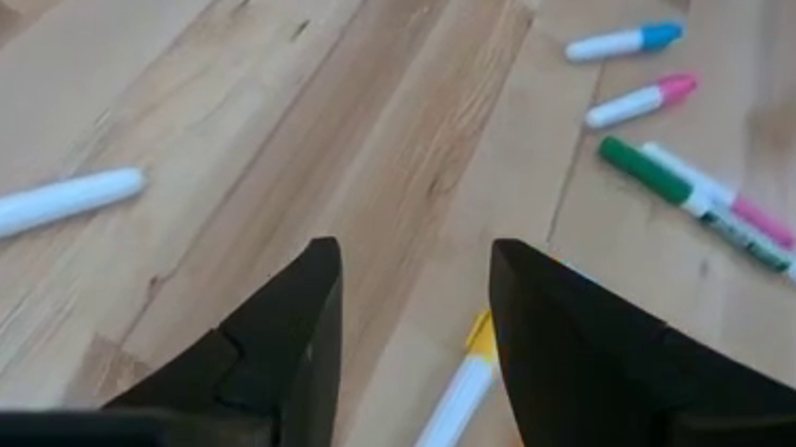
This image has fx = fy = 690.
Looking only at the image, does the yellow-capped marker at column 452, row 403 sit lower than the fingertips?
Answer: Yes.
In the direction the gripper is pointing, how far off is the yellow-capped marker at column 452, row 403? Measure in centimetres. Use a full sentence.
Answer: The gripper's remaining advance to be level with the yellow-capped marker at column 452, row 403 is 9.4 cm.
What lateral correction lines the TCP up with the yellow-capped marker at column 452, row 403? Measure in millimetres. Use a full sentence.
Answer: To line the gripper up with the yellow-capped marker at column 452, row 403, it needs to move 21 mm to the right.
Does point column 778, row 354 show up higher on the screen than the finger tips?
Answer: No.
